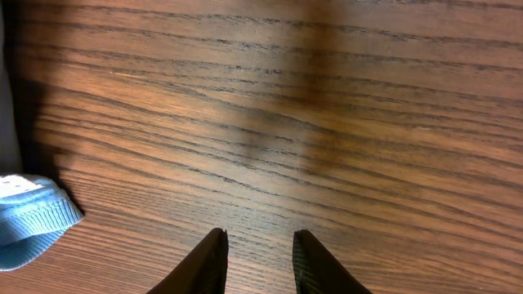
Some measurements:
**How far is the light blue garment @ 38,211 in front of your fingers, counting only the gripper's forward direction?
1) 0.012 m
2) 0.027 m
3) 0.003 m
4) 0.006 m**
2) 0.027 m

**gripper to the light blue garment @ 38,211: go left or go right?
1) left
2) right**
1) left

